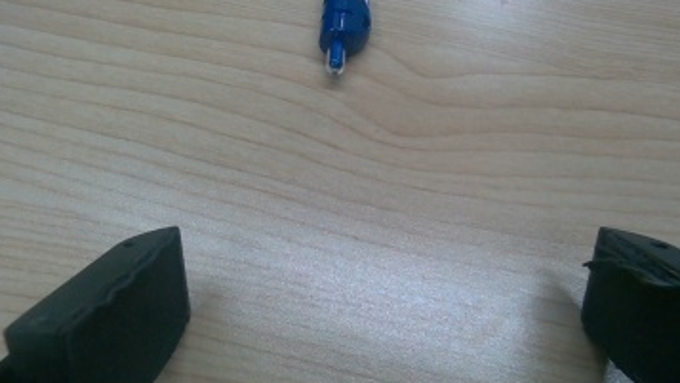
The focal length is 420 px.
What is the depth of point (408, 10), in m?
0.146
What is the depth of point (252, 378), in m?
0.092
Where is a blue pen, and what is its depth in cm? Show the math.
Pixel: (347, 14)
Opposite edges: (320, 32), (368, 32)
Size in pixels = 368 − 320 = 48 px
True size ≈ 1.5 cm
Distance = focal length × true size ÷ size in pixels = 420 × 1.5 ÷ 48 = 13.1 cm
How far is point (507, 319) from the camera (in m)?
0.099
